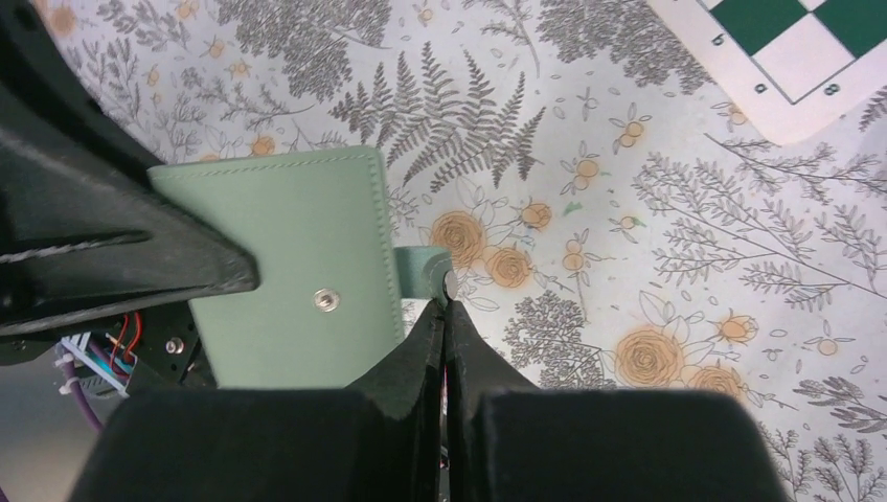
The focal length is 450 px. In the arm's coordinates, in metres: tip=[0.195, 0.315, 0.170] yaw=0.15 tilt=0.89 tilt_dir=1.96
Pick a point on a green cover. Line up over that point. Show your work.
Green cover: pixel (297, 204)
Spot straight below the gripper: (516, 279)
Gap right in the image ≈ -0.047 m
Gap up in the image ≈ 0.035 m
Image right, in the arm's axes = (cos(yaw), sin(yaw)) = (cos(0.15), sin(0.15)) = (0.989, 0.149)
Image up, in the arm's axes = (-sin(yaw), cos(yaw)) = (-0.149, 0.989)
Move = gap right * image right + gap up * image up = -0.047 * (0.989, 0.149) + 0.035 * (-0.149, 0.989) = (-0.052, 0.028) m
Goal = tip + move = (0.195, 0.315) + (-0.052, 0.028) = (0.143, 0.343) m
Length of the move = sqrt((-0.052)^2 + 0.028^2) = 0.059 m
Lined up already (within 0.02 m)? 0.059 >= 0.02, so no
